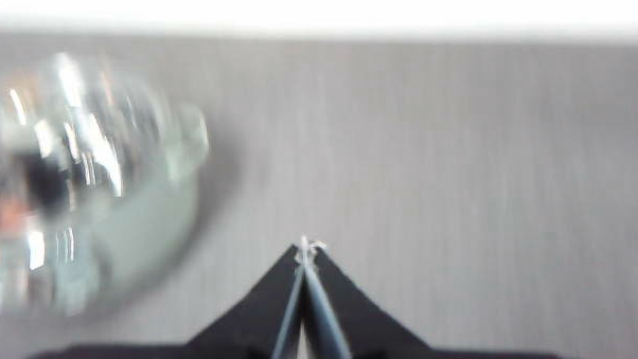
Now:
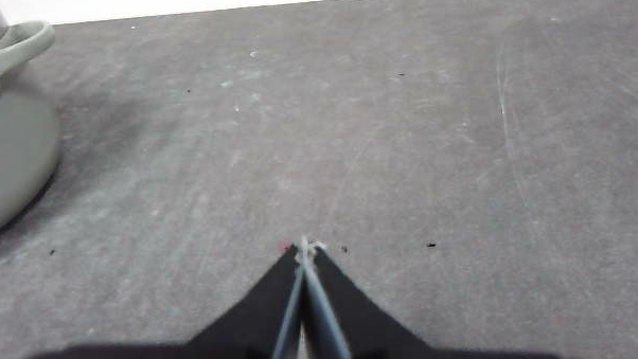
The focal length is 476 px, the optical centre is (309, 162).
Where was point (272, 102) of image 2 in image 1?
[336, 155]
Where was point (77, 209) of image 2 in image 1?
[211, 238]
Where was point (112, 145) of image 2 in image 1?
[225, 182]
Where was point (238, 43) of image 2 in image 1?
[309, 81]
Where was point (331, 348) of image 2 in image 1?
on the gripper
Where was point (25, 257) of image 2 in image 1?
[186, 273]
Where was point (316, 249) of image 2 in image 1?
on the gripper
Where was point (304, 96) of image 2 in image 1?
[360, 153]
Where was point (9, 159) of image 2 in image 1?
[178, 214]
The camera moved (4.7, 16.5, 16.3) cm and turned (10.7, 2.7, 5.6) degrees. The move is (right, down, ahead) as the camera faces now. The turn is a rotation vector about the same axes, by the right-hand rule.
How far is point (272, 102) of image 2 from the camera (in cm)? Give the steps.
Match in image 1: (336, 155)
Lens distortion: small
With the camera's turn undone = (336, 155) rotated by (-10.7, -2.7, -5.6) degrees = (317, 243)
Parallax in y = 243 - 102 = 141 px
Pixels from centre = 243 - 162 = 81 px
Depth = (focal length * move down - pixels from centre * move ahead) / parallax = (476 * 16.5 - 81 * 16.3) / 141 = (7854 - 1320.3) / 141 = 6533.7 / 141 = 46.3 cm
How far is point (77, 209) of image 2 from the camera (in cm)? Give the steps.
Match in image 1: (211, 238)
Lens distortion: small
With the camera's turn undone = (211, 238) rotated by (-10.7, -2.7, -5.6) degrees = (195, 346)
Parallax in y = 346 - 209 = 137 px
Pixels from centre = 346 - 162 = 184 px
Depth = (focal length * move down - pixels from centre * move ahead) / parallax = (476 * 16.5 - 184 * 16.3) / 137 = (7854 - 2999.2) / 137 = 4854.8 / 137 = 35.4 cm
